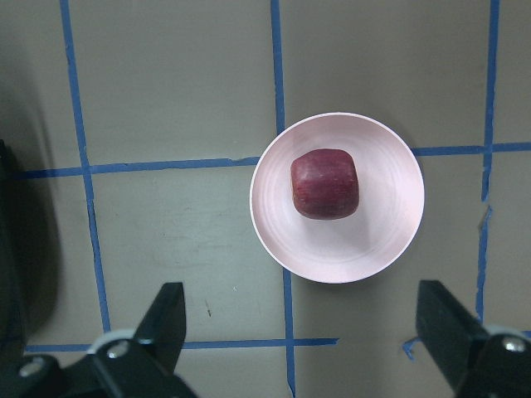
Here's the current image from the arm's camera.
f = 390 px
Tell me: right or left, which way does the plate at <382, 240> have to move to be centred across the width of the photo? Format: JSON
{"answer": "left"}

In which horizontal direction in the image should the gripper be moved to increase its clearance from the apple? Format: JSON
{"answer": "left"}

Would going 710 mm forward take the gripper's fingertips beyond the plate at <382, 240>? Format: JSON
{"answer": true}

